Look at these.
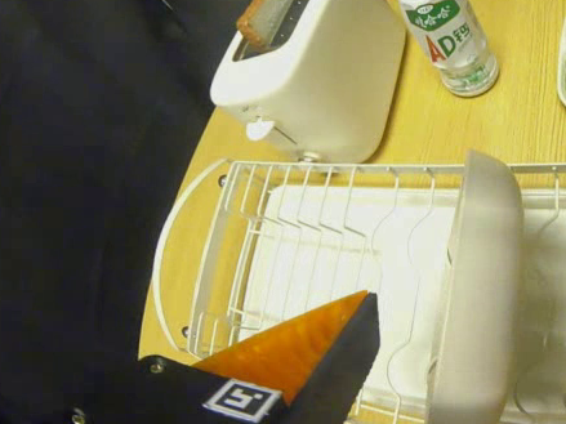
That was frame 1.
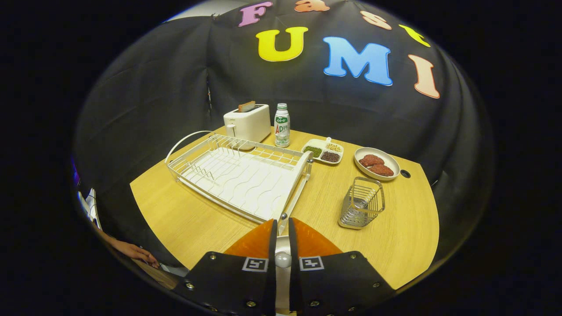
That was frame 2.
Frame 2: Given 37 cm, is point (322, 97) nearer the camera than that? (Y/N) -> N
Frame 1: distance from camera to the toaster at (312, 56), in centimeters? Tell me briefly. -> Roughly 33.6 cm.
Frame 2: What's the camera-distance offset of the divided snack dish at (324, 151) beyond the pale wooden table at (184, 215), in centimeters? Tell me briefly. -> Just about 27.7 cm.
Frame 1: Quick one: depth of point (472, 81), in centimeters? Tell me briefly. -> Estimated at 36.6 cm.
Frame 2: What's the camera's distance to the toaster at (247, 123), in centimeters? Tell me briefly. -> 48.2 cm from the camera.
